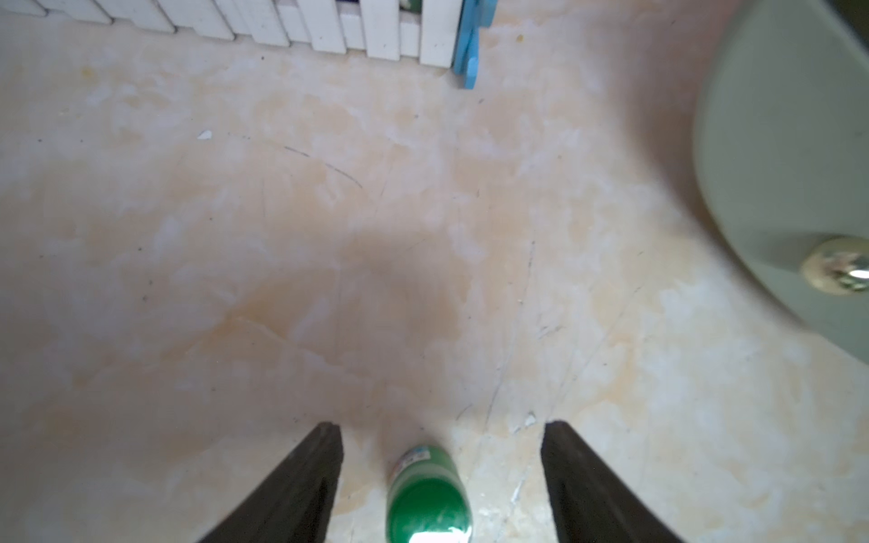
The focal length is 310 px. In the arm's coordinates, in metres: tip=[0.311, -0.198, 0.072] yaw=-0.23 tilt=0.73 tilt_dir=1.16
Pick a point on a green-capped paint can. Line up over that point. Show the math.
Green-capped paint can: pixel (428, 493)
Where the gripper would land: (420, 406)
Error right in the picture: about 0.000 m
Error up in the picture: about -0.022 m
Picture right, in the arm's axes = (cos(yaw), sin(yaw)) = (cos(-0.23), sin(-0.23)) = (0.974, -0.228)
Picture up, in the arm's axes = (-sin(yaw), cos(yaw)) = (0.228, 0.974)
Move = error right * picture right + error up * picture up = 0.000 * (0.974, -0.228) + (-0.022) * (0.228, 0.974) = (-0.005, -0.021) m
New position = tip + move = (0.311, -0.198) + (-0.005, -0.021) = (0.306, -0.219) m
Distance to move = sqrt((-0.005)^2 + (-0.021)^2) = 0.022 m
Lined up before moving (within 0.02 m)? 0.022 >= 0.02, so no
